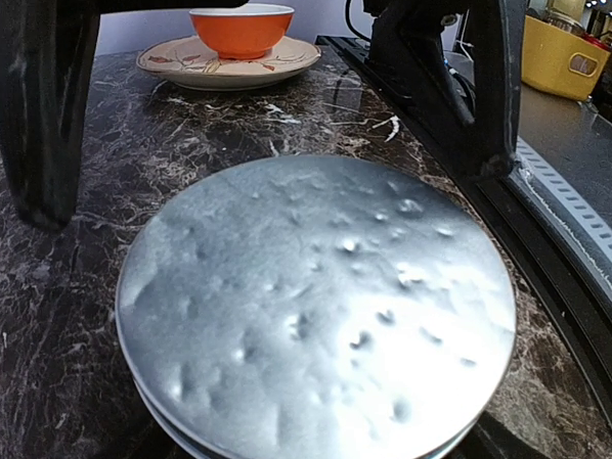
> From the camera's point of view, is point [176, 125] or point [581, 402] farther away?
Point [176, 125]
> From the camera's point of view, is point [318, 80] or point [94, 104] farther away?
Point [318, 80]
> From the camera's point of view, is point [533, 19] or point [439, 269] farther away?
Point [533, 19]
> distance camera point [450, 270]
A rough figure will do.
Roughly 7 centimetres
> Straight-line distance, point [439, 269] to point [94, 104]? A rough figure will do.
Roughly 34 centimetres
